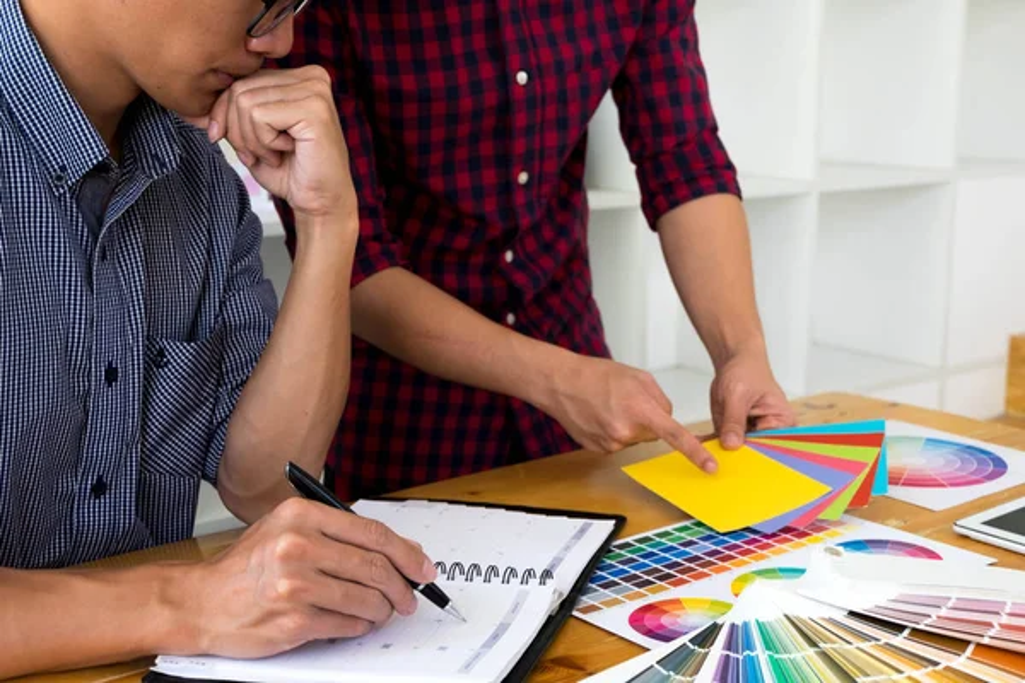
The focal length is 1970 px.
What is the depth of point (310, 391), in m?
1.37
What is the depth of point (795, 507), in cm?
129.4
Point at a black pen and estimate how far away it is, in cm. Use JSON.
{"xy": [332, 501], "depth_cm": 117.3}
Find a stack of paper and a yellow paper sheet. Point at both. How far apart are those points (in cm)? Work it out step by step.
Stack of paper: at (774, 475), depth ≈ 135.5 cm
Yellow paper sheet: at (728, 487), depth ≈ 134.5 cm
Gap in the image plane ≈ 3.4 cm
Depth gap = 135.5 - 134.5 = 1.0 cm
Straight-line distance = √(gap in the image plane² + depth gap²) = √(3.4² + 1.0²) = 3.5 cm
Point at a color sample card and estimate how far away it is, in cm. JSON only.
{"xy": [721, 572], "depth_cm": 121.8}
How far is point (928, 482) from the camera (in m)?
1.39
